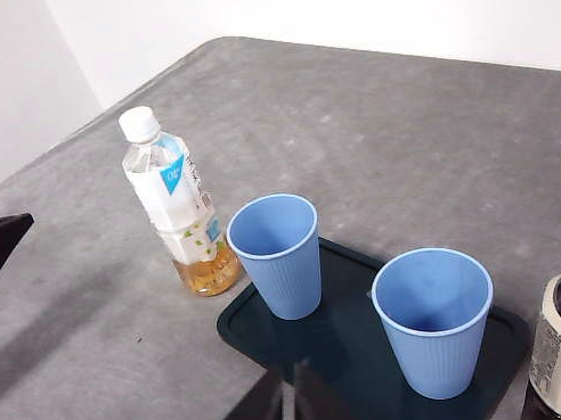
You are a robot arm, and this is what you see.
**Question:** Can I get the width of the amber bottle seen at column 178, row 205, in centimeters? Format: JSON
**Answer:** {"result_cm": 5.9}

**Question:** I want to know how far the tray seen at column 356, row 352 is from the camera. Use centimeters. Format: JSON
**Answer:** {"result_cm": 47.0}

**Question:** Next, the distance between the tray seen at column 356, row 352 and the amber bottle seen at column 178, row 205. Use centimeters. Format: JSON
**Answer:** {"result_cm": 21.4}

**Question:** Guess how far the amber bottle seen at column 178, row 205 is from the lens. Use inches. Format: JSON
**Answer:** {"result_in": 19.0}

